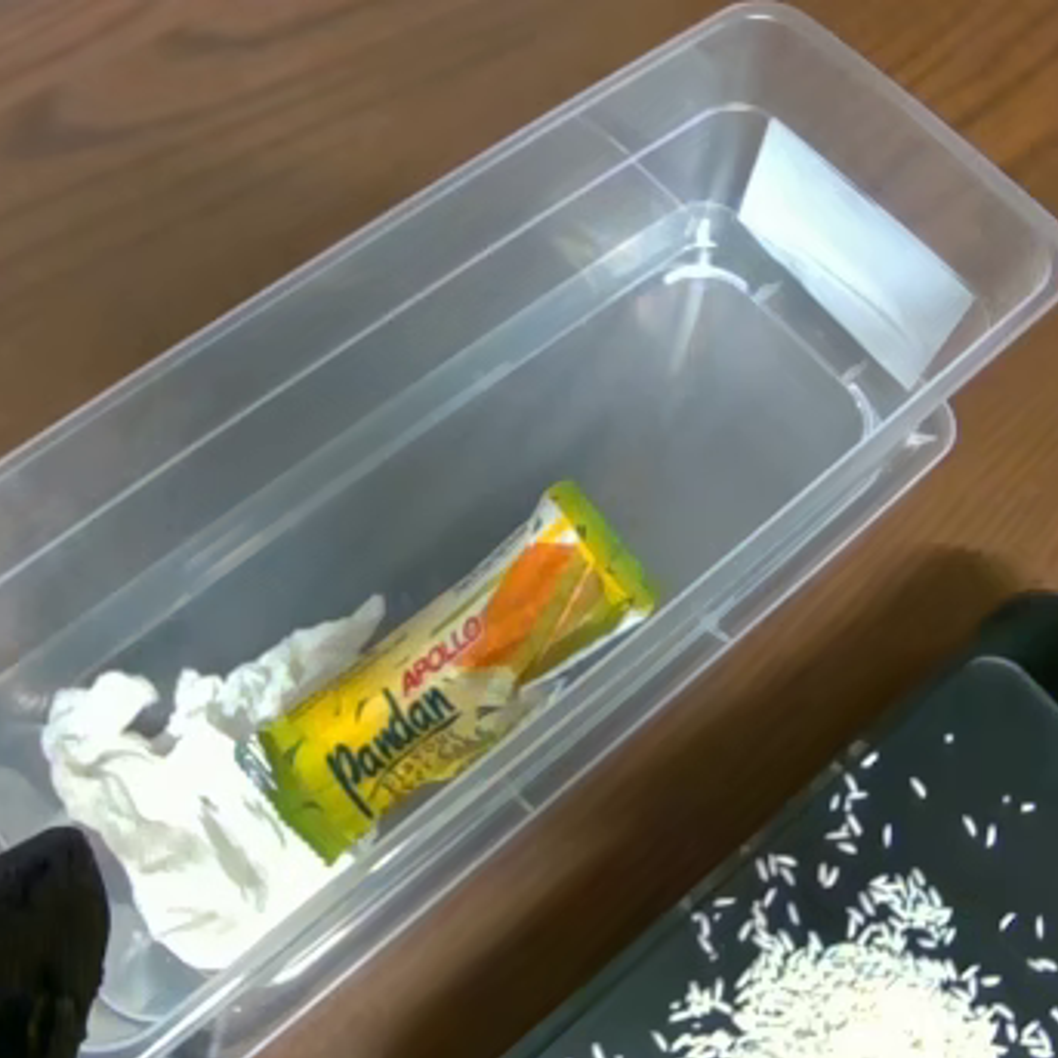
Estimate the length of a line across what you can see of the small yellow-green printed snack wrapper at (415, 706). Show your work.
Real size ≈ 13.1 cm
Opposite edges: (283, 817), (614, 540)
Size in the image = √((614 − 283)² + (817 − 540)²) = 432 px
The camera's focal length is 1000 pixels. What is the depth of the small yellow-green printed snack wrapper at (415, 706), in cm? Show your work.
Depth = focal length × real size / size in the image = 1000 × 13.1 / 432 = 30.3 cm
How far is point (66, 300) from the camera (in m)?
0.375
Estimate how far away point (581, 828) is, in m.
0.309
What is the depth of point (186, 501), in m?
0.296
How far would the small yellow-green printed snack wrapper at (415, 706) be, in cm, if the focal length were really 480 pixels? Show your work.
Depth = focal length × real size / size in the image = 480 × 13.1 / 432 = 14.6 cm
